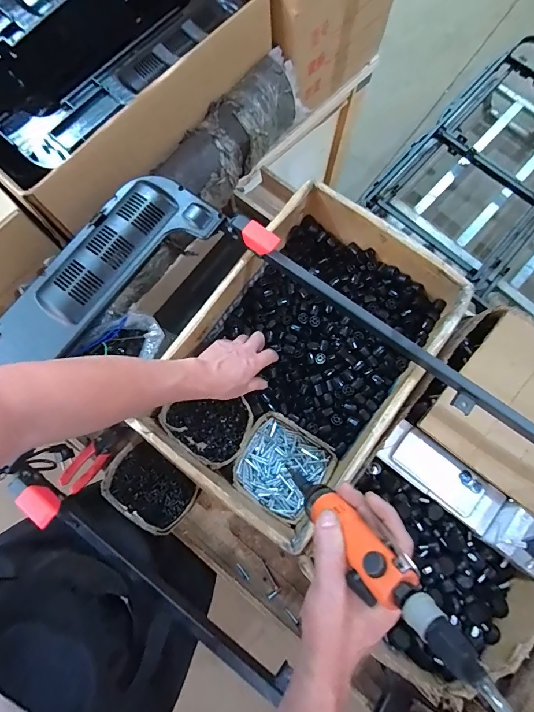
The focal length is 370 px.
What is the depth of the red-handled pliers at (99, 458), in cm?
73.7
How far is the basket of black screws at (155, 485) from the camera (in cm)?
69.7
